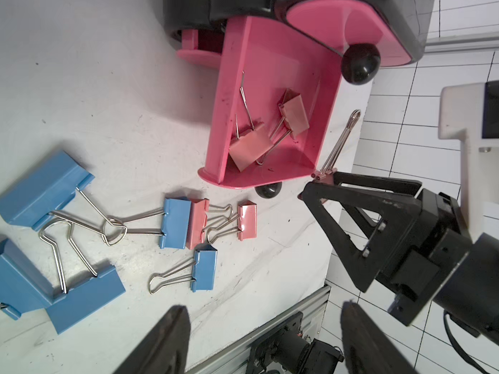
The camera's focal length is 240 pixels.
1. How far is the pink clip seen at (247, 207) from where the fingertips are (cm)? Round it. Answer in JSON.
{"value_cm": 26}
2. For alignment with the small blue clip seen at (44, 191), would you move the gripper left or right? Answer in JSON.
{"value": "left"}
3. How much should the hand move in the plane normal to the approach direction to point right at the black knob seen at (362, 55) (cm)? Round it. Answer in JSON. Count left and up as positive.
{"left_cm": -8, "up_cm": 8}
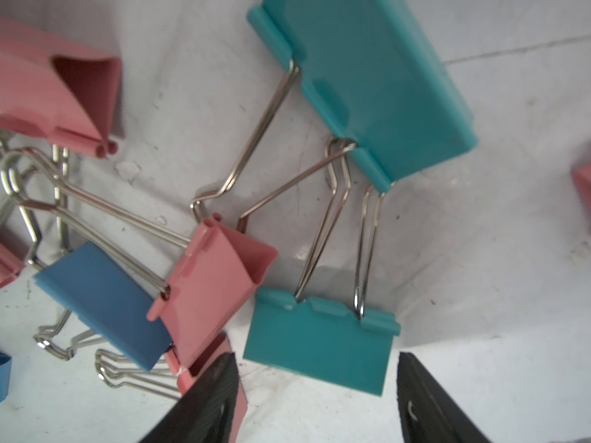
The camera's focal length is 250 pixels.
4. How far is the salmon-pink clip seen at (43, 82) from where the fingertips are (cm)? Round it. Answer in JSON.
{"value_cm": 11}
